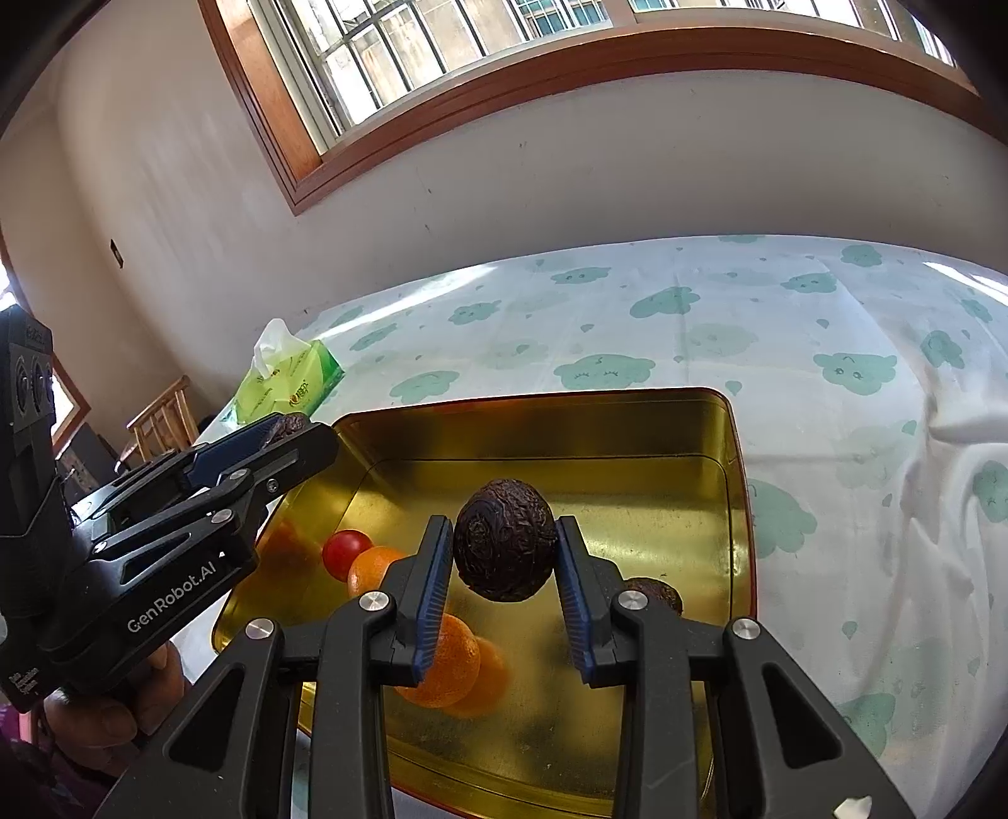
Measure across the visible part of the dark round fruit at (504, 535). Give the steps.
Real size ~ 3.7 cm
Edge pixels: (504, 479), (504, 601)
Size in pixels = 601 - 479 = 122 px
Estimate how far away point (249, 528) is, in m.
0.094
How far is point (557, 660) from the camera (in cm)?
14.2
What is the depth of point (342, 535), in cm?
19.9
